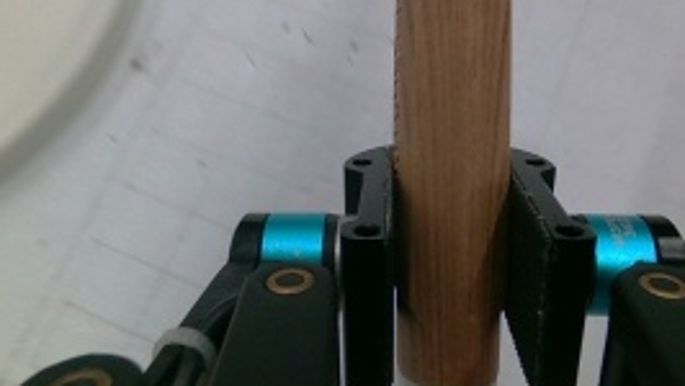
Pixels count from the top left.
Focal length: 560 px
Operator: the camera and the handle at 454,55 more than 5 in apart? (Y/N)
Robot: N.
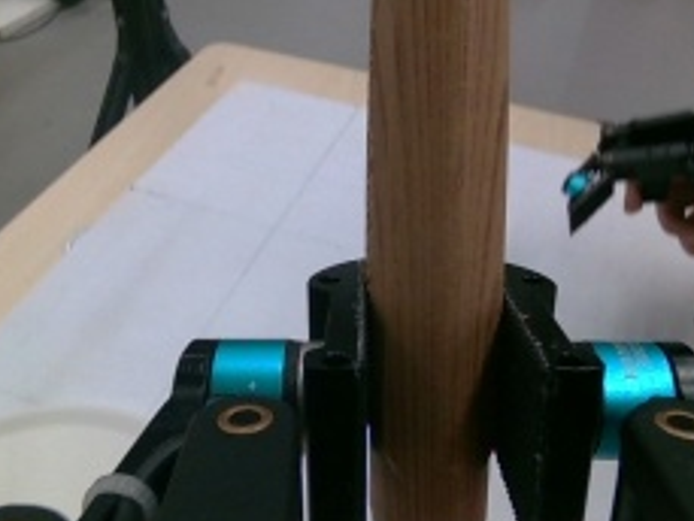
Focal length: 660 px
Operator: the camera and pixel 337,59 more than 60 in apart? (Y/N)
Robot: Y.
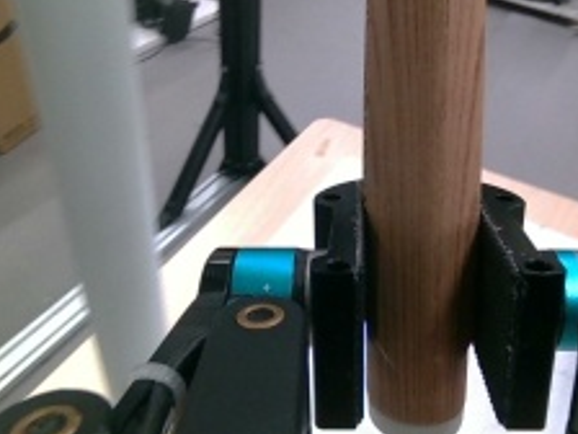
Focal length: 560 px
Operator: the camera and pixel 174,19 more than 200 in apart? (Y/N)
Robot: N.
